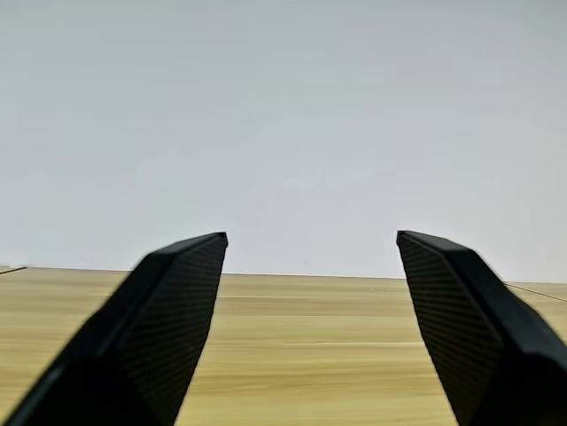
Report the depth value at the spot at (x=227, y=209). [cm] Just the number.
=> 68.5
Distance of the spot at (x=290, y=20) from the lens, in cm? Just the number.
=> 62.8
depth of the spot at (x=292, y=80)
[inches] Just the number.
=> 25.7
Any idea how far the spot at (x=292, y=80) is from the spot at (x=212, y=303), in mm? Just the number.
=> 679
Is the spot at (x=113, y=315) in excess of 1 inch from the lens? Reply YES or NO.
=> YES
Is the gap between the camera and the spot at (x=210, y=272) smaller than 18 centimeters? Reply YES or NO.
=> YES
